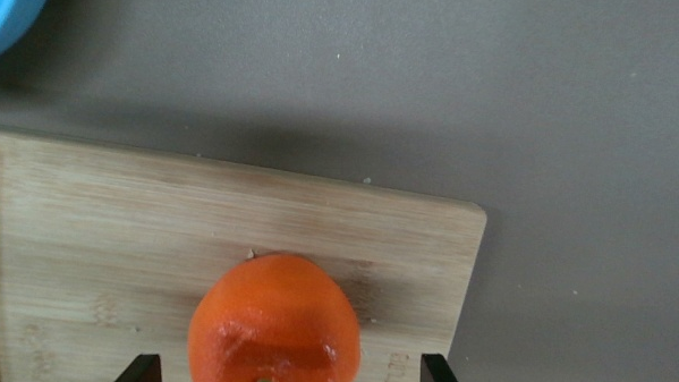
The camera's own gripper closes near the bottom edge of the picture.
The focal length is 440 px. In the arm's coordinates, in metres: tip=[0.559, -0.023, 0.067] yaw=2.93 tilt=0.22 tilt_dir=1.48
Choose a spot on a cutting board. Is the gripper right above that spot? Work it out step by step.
Cutting board: pixel (113, 238)
Going straight down, the gripper lands at: (292, 361)
Offset right in the image ≈ -0.086 m
Offset up in the image ≈ 0.029 m
Image right, in the arm's axes = (cos(yaw), sin(yaw)) = (cos(2.93), sin(2.93)) = (-0.978, 0.210)
Image up, in the arm's axes = (-sin(yaw), cos(yaw)) = (-0.210, -0.978)
Move = offset right × image right + offset up × image up = -0.086 × (-0.978, 0.210) + 0.029 × (-0.210, -0.978) = (0.078, -0.046) m
Goal = tip + move = (0.559, -0.023) + (0.078, -0.046) = (0.637, -0.069) m
Length of the move = √(0.078² + (-0.046)²) = 0.091 m
Lined up (within 0.02 m)? 0.091 ≥ 0.02, so no
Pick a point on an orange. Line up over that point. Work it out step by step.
Orange: pixel (274, 329)
Going straight down, the gripper lands at: (292, 361)
Offset right in the image ≈ -0.007 m
Offset up in the image ≈ 0.012 m
Image right, in the arm's axes = (cos(yaw), sin(yaw)) = (cos(2.93), sin(2.93)) = (-0.978, 0.210)
Image up, in the arm's axes = (-sin(yaw), cos(yaw)) = (-0.210, -0.978)
Move = offset right × image right + offset up × image up = -0.007 × (-0.978, 0.210) + 0.012 × (-0.210, -0.978) = (0.004, -0.013) m
Goal = tip + move = (0.559, -0.023) + (0.004, -0.013) = (0.563, -0.036) m
Length of the move = √(0.004² + (-0.013)²) = 0.014 m
Already lined up (within 0.02 m)? 0.014 < 0.02, so yes
